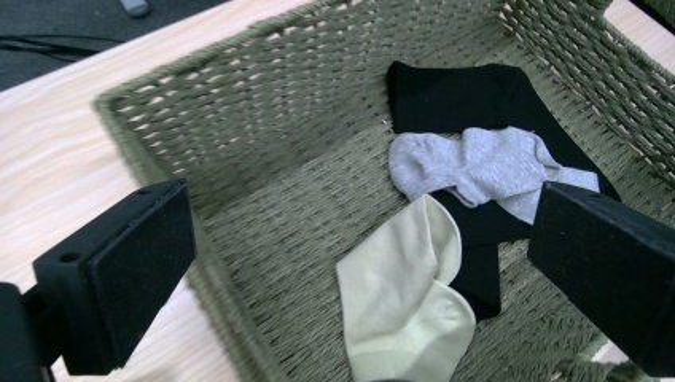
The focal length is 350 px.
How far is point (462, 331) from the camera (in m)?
0.24
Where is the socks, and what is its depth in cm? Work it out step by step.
Pixel: (409, 293)
Edges: (341, 298), (450, 286)
Apparent size = √((450 − 341)² + (298 − 286)²) = 110 px
True size ≈ 7.7 cm
Depth = focal length × true size / apparent size = 350 × 7.7 / 110 = 24.5 cm
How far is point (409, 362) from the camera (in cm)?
23.6
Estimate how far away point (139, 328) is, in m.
0.07
